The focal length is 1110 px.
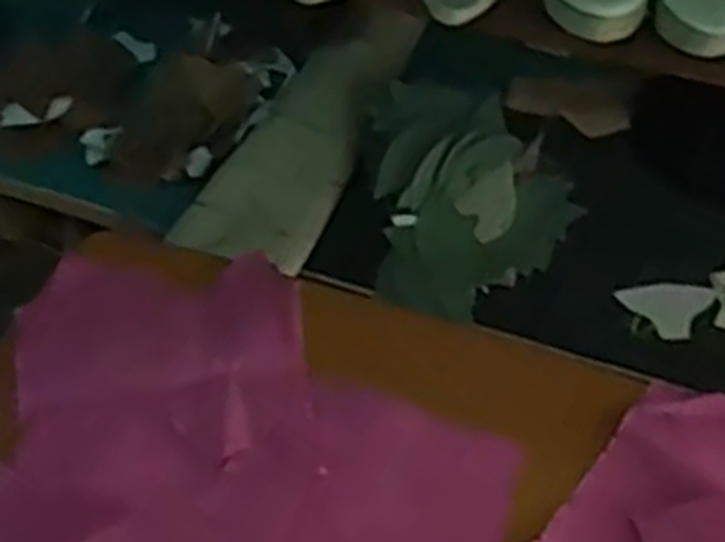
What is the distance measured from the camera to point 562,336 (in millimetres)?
982

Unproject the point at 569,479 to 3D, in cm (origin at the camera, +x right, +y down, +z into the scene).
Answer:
(14.8, 14.8, 81.2)

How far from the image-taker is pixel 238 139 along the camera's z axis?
3.474 ft

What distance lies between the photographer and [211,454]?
0.799 metres

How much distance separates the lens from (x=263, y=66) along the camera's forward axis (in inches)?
44.57

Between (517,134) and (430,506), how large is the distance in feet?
1.314

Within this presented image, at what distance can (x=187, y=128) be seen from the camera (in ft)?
3.507

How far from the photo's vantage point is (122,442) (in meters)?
0.803

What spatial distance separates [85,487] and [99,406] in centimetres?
6.1

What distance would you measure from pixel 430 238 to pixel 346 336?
161 millimetres

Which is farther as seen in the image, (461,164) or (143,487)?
(461,164)

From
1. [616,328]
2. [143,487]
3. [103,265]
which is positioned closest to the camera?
[143,487]

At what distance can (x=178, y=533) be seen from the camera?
770 millimetres

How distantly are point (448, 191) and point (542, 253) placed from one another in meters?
0.101

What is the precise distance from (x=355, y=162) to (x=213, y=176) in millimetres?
136

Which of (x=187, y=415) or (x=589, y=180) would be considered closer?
(x=187, y=415)

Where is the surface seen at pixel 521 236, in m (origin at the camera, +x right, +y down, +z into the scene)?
(0.143, -0.032, 1.010)

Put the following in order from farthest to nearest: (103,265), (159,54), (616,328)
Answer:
(159,54), (616,328), (103,265)

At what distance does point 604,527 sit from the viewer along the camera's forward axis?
769 mm

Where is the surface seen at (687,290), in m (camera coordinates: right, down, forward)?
(0.284, 0.016, 0.986)

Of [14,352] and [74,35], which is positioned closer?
[14,352]

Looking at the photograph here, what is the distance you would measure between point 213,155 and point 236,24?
0.583ft

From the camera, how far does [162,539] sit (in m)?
0.767
